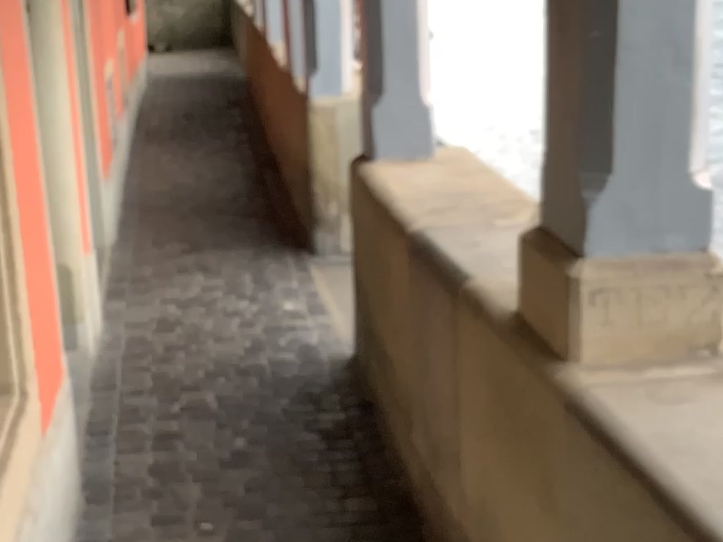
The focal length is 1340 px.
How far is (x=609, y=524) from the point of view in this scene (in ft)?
6.72

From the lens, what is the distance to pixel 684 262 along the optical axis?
2.43 metres

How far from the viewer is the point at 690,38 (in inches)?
92.7

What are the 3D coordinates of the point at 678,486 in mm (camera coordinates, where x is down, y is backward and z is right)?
(300, -1874, 439)

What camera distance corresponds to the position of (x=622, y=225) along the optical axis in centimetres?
238

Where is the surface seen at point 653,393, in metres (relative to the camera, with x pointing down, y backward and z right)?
(0.20, -2.24, 0.48)

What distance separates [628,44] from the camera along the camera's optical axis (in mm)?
2307

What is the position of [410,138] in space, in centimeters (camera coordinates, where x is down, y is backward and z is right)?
(-44, -452, 16)

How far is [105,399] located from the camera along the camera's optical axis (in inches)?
178

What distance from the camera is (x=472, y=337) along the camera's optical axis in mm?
2902

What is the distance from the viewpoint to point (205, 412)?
173 inches

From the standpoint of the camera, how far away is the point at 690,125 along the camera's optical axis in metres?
2.38
